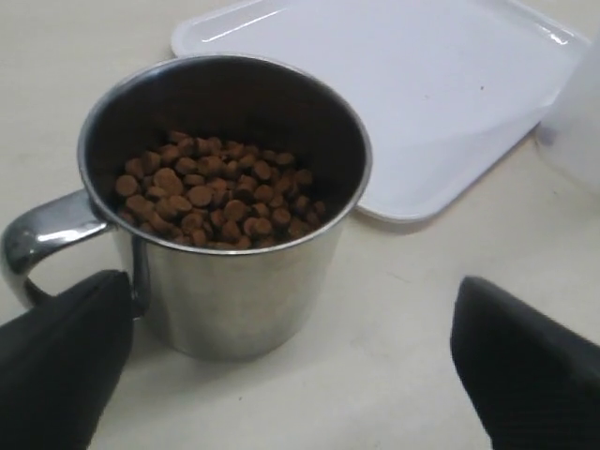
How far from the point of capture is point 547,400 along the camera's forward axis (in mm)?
82

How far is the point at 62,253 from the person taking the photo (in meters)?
0.189

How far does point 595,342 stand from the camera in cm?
19.5

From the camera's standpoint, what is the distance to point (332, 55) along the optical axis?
0.300m

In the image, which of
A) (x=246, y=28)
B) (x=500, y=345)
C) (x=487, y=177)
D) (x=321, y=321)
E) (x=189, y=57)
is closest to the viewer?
(x=500, y=345)

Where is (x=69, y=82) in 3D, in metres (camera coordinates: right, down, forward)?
(-0.125, -0.067, 0.255)

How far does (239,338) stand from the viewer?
0.155 metres

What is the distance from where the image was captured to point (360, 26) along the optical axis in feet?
1.073

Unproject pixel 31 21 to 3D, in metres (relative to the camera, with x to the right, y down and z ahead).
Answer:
(-0.164, -0.112, 0.286)

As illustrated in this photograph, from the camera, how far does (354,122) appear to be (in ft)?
0.477

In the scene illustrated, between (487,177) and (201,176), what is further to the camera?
(487,177)

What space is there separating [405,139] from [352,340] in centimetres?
12.5

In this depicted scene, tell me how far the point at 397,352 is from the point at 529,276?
0.256 ft

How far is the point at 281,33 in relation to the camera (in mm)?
309

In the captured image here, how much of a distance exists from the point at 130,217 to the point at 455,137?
0.622 ft

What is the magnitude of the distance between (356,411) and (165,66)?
0.445 feet

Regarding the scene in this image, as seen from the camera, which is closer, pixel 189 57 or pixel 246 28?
pixel 189 57

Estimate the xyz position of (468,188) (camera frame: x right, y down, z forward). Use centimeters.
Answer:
(8.9, -0.8, 24.3)

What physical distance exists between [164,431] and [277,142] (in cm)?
10.7

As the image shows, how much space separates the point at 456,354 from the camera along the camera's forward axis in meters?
0.121

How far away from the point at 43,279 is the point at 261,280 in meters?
0.105

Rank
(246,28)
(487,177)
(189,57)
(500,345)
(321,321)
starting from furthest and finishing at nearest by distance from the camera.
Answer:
1. (246,28)
2. (487,177)
3. (321,321)
4. (189,57)
5. (500,345)

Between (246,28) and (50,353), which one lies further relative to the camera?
(246,28)
